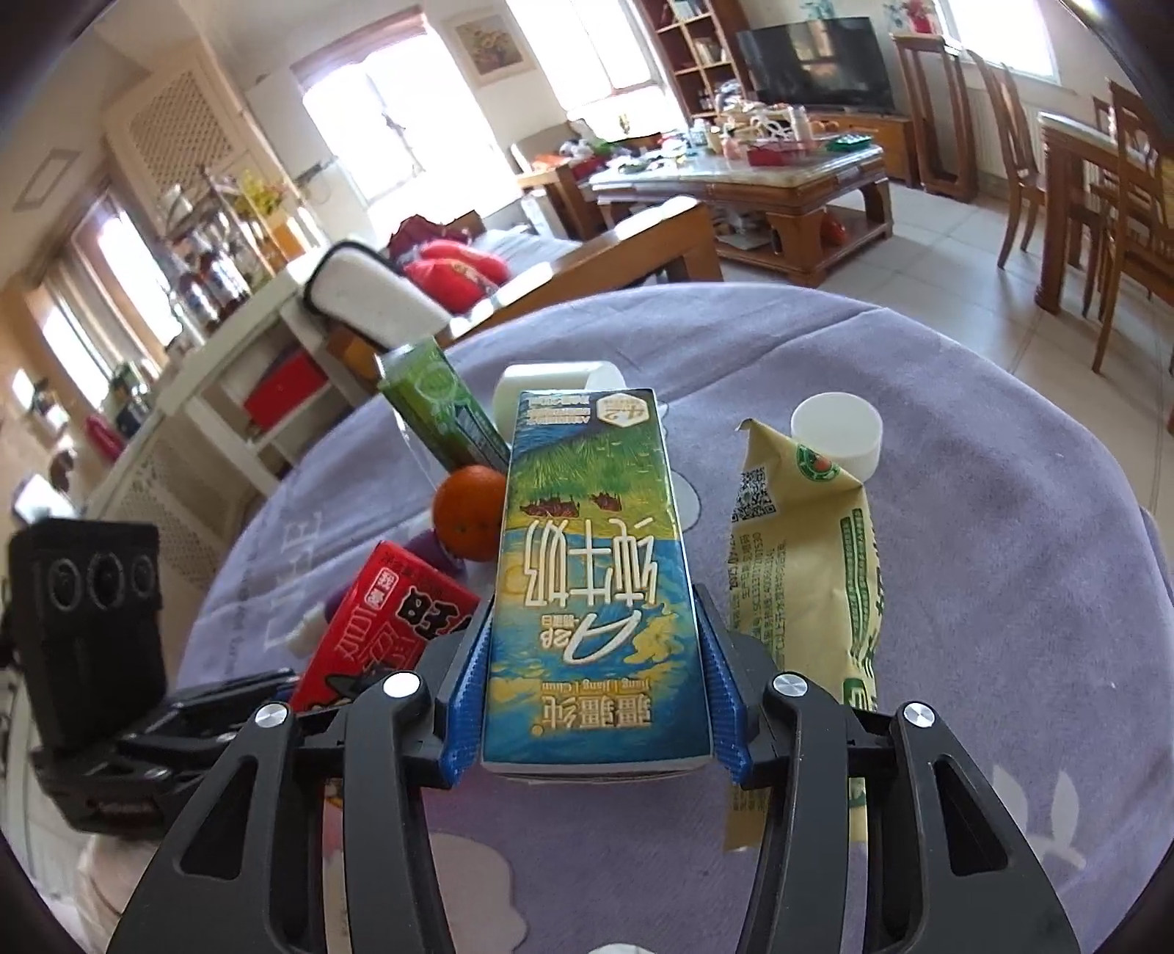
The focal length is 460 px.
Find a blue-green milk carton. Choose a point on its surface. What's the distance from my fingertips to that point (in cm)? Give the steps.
Where the fingertips would meet: at (591, 617), depth ≈ 12.9 cm
Blue-green milk carton: at (588, 514), depth ≈ 12.0 cm
Ahead = object depth − fingertip depth = 12.0 − 12.9 = -0.9 cm
Right of the fingertips ≈ -0.1 cm
Down from the fingertips ≈ -3.1 cm
Straight-line distance = √(ahead² + right² + down²) = √((-0.9)² + (-0.1)² + (-3.1)²) = 3.2 cm
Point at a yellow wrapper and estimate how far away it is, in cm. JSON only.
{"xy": [806, 558], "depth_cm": 11.2}
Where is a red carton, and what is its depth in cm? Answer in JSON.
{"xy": [381, 624], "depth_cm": 12.2}
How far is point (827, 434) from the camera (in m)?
0.149
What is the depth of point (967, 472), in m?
0.123
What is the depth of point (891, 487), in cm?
13.7
